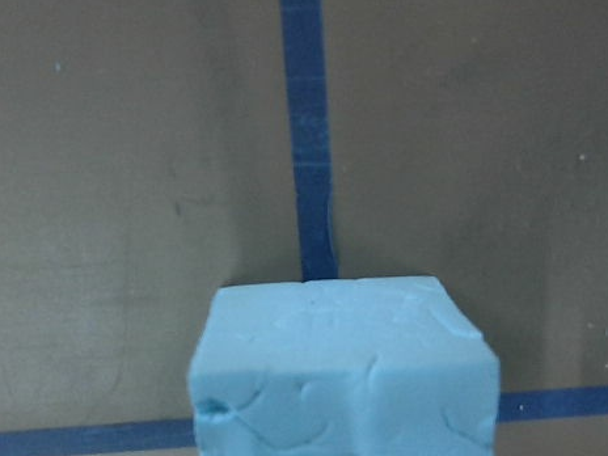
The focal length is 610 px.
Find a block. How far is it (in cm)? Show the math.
Pixel: (345, 396)
Opposite edges: (198, 444), (492, 444)
Apparent size = 492 - 198 = 294 px
Actual size: about 5.7 cm
Distance = focal length * actual size / apparent size = 610 * 5.7 / 294 = 11.8 cm
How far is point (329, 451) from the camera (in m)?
0.119
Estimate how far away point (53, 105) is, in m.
0.153
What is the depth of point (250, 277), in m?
0.169
